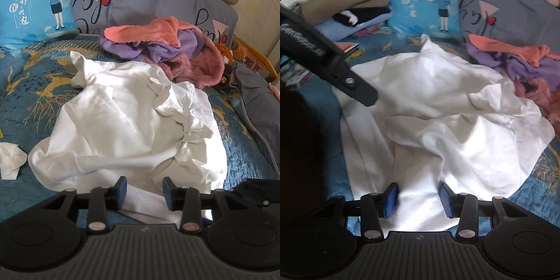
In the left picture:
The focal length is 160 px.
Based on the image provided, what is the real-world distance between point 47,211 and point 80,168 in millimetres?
106

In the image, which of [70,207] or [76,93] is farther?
[76,93]

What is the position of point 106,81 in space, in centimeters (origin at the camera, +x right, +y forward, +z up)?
(-6.7, 30.2, 11.7)

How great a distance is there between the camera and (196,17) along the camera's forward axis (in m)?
0.56

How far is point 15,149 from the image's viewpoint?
0.559 feet

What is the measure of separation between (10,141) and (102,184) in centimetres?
17.1

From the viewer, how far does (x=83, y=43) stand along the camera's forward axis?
0.47m

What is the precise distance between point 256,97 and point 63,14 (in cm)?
83.1

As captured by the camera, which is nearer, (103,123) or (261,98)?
(103,123)

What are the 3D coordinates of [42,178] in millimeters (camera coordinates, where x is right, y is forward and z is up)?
(-114, 158, -45)

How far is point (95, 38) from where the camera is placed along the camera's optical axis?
527 millimetres

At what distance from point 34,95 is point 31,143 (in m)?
0.12

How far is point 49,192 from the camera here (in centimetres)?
16.9

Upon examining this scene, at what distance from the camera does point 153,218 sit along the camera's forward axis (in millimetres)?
155

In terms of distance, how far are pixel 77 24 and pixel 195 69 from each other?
0.51 meters

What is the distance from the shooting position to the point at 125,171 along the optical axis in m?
0.19

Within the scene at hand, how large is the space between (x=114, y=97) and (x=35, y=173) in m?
0.20

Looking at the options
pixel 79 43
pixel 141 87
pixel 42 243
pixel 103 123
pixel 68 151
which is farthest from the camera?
pixel 79 43

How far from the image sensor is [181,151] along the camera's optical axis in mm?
228

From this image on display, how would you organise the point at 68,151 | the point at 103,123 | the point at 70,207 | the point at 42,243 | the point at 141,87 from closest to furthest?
the point at 42,243
the point at 70,207
the point at 68,151
the point at 103,123
the point at 141,87

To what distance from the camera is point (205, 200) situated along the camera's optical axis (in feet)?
0.29

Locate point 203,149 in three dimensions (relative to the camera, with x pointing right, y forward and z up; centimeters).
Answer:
(9.9, 23.3, -1.4)

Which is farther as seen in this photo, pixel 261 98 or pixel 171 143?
pixel 261 98
